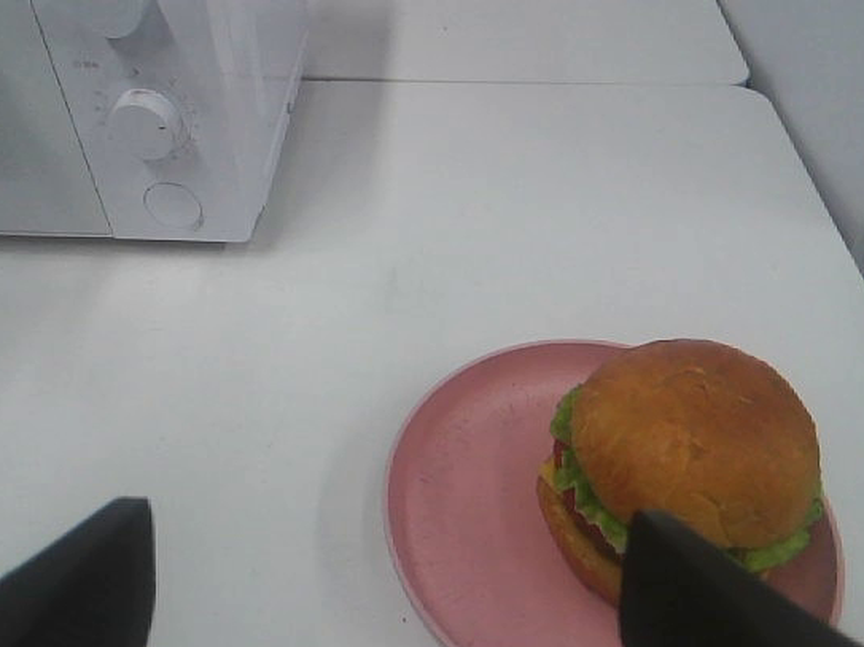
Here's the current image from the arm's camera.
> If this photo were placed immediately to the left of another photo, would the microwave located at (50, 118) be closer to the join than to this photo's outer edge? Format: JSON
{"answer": "no"}
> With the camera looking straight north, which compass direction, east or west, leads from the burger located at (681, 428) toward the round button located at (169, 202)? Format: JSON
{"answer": "west"}
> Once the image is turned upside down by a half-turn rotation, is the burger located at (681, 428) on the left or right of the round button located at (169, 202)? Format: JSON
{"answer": "left"}
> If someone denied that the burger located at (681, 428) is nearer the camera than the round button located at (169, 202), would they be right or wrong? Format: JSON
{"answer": "wrong"}
